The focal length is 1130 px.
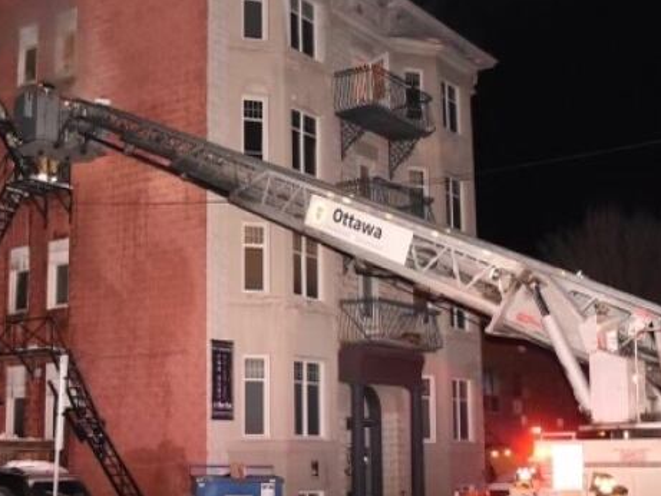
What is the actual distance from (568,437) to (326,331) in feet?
42.2

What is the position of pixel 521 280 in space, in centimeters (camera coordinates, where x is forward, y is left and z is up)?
(1543, -256, -43)

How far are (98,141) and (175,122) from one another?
1896 mm

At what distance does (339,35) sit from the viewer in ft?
90.6

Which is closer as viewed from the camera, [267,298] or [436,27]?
[267,298]

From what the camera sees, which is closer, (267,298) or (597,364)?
(597,364)

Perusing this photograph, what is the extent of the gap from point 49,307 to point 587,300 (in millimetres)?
14676

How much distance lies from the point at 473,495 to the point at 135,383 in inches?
364

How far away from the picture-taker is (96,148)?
23990 mm

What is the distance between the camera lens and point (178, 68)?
24.4m

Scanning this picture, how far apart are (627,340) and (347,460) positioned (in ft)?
43.8

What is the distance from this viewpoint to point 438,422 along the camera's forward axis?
2943 centimetres

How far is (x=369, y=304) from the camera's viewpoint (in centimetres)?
2644

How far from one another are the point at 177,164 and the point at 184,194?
3.05m

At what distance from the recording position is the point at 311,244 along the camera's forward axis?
2580 cm

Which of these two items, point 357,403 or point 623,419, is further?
point 357,403

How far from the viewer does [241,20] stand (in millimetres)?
24986

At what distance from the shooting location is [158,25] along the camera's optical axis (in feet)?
82.2

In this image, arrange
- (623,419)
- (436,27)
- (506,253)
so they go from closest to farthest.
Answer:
(623,419) → (506,253) → (436,27)

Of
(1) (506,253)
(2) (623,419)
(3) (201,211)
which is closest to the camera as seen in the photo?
(2) (623,419)

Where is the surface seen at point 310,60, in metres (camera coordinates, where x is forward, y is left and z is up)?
(26.21, 0.47, 4.33)

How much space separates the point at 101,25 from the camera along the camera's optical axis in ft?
86.0

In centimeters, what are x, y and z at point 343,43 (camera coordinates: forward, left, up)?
(2785, -31, 501)
